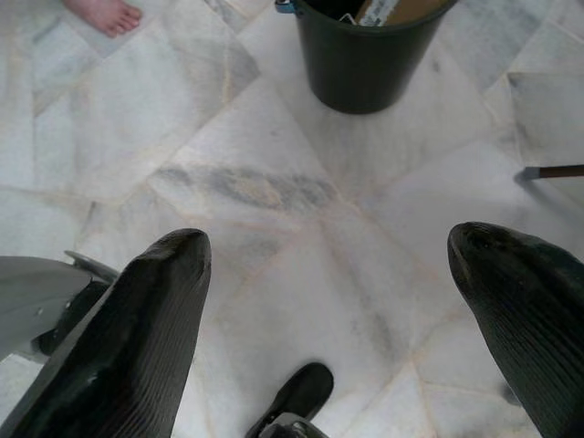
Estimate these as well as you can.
Input: What's the 3D distance pixel column 246, row 213 to pixel column 139, row 108? [cm]
Output: 36.9 centimetres
Input: Depth to pixel column 139, row 108, please. [cm]
Output: 86.2 centimetres
Input: Find the distance between pixel column 336, row 178 and pixel column 318, row 212. [cm]
Output: 8.1 centimetres
Input: Please report how much more distance separates the camera from pixel column 318, row 212 than from pixel column 47, row 311. [cm]
Output: 47.6 centimetres
Input: Report the depth value at pixel column 113, row 102. [cm]
Output: 87.5 centimetres
